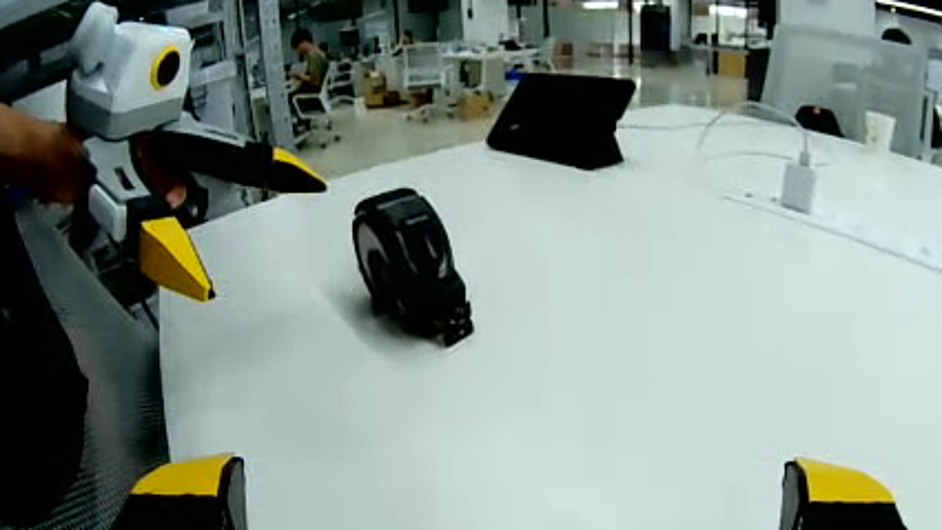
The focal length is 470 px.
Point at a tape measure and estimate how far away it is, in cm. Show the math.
Pixel: (413, 256)
Edge pixels: (383, 194), (433, 338)
Size in pixels = √((433 − 383)² + (338 − 194)²) = 152 px
Physical size ≈ 10.1 cm
Depth = focal length × physical size / size in pixels = 470 × 10.1 / 152 = 31.2 cm
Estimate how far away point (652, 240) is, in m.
0.42
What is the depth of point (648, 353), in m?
0.28
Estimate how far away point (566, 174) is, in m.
0.61
